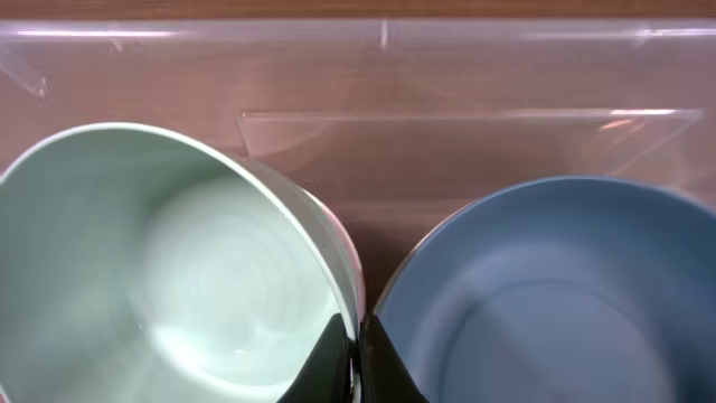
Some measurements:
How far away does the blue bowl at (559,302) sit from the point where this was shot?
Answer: 7.8 inches
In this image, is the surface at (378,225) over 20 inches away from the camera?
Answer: No
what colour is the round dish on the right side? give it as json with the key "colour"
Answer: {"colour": "blue"}
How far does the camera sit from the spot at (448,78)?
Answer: 10.4 inches
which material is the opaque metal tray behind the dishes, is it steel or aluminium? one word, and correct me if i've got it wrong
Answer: transparent
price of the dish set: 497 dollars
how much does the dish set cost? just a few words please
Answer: 497 dollars
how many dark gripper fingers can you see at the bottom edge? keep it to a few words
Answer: two fingers
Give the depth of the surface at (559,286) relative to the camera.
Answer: 7.8 inches
